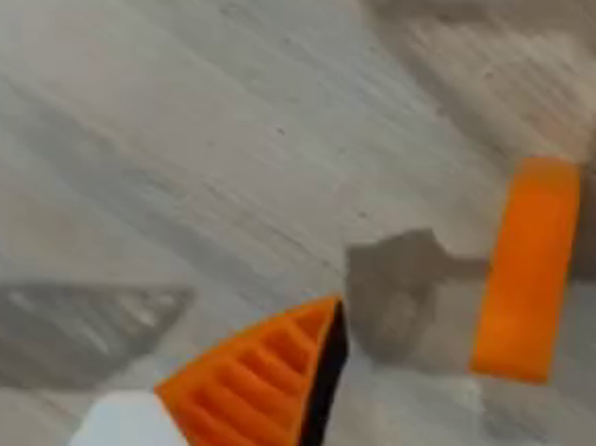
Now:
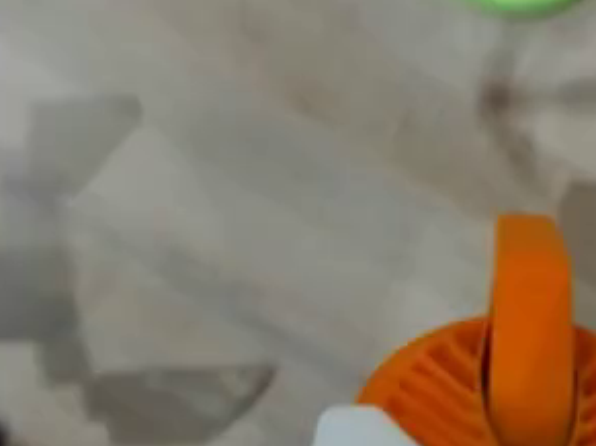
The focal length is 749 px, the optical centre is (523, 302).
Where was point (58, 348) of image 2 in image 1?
out of view
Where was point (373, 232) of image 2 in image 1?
[338, 110]
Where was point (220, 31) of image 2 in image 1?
out of view
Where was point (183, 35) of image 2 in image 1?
out of view
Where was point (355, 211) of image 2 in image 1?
[312, 78]
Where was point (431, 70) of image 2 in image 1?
out of view
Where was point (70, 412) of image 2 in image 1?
out of view
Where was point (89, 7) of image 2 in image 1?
out of view
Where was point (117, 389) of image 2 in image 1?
out of view
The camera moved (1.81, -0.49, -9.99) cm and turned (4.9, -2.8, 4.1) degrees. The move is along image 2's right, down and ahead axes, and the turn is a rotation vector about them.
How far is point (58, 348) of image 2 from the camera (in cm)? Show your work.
In image 1: out of view, so can't triangulate
Depth ≈ 39.1 cm
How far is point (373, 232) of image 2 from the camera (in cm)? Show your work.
In image 1: (338, 110)
Lens distortion: small
Corrected for the turn = (338, 110) rotated by (-4.9, 2.8, -4.1) degrees = (369, 191)
Shift in y = 191 − 232 = -41 px
Pixels from centre = 191 − 302 = -111 px
Depth = (focal length × move down − pixels from centre × move ahead) ÷ shift = (749 × (-0.49) − (-111) × (-9.99)) ÷ (-41) = (-367.01 − 1108.89) ÷ (-41) = -1475.9 ÷ (-41) = 36.0 cm
